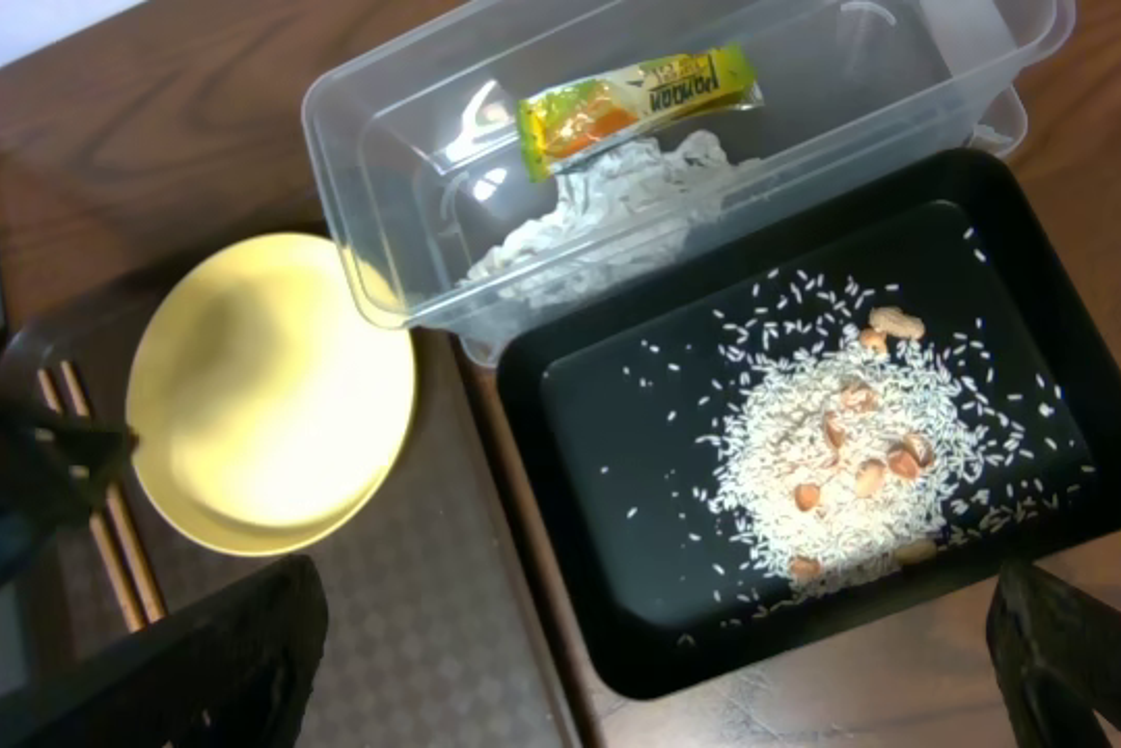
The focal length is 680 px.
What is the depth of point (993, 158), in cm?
31.7
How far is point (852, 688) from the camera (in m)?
0.330
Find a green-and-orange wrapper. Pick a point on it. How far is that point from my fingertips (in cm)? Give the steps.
Where the fingertips would meet: at (646, 618), depth ≈ 9.5 cm
Green-and-orange wrapper: at (625, 109), depth ≈ 36.6 cm
Ahead = object depth − fingertip depth = 36.6 − 9.5 = 27.1 cm
Right of the fingertips ≈ -1.2 cm
Down from the fingertips ≈ -17.7 cm
Distance = √(ahead² + right² + down²) = √(27.1² + (-1.2)² + (-17.7)²) = 32.4 cm
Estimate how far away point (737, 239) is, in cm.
35.3
